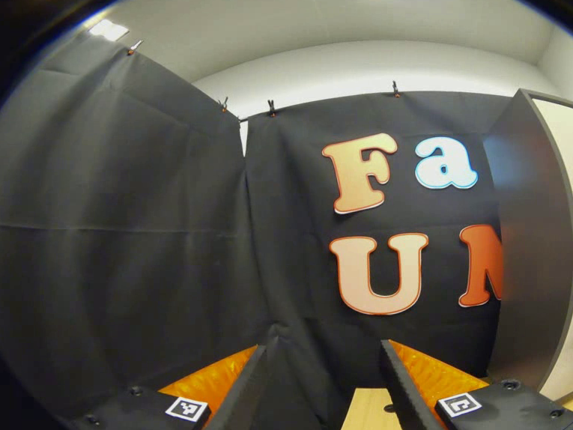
What's the camera depth reading for the point at (x=341, y=289)?

Around 79.0 cm.

the depth at the point at (x=508, y=320)?

Around 36.1 cm.

How far away does the point at (x=195, y=141) sit from the point where this was shot?

Around 73.2 cm.

